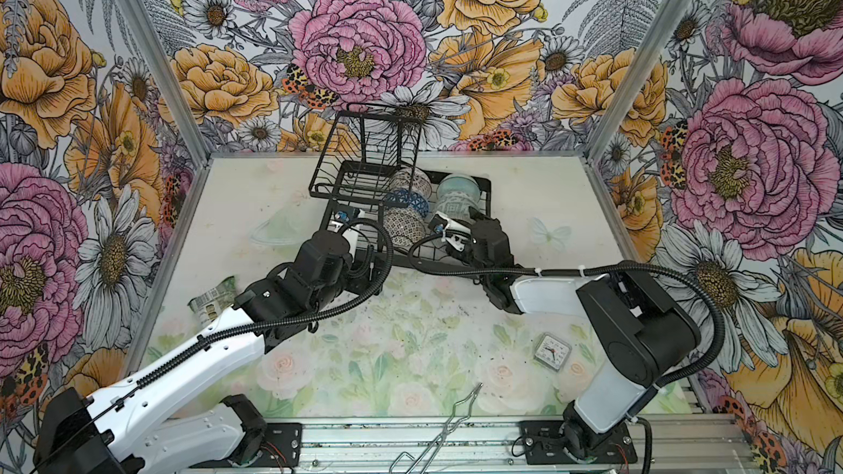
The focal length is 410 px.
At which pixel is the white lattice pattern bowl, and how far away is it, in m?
(415, 181), 1.118 m
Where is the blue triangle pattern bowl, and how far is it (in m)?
(417, 203), 1.071 m
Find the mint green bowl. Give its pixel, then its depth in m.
(458, 184), 1.070 m
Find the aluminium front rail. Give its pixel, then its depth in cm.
(487, 462), 74.7 cm
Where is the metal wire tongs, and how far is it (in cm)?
(405, 466), 73.5 cm
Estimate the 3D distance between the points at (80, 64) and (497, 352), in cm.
100.4
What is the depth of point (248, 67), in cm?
105.2
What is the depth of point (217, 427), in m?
0.603
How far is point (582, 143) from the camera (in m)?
1.271
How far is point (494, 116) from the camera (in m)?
1.180
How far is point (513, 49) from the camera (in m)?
1.017
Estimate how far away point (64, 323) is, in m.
0.732
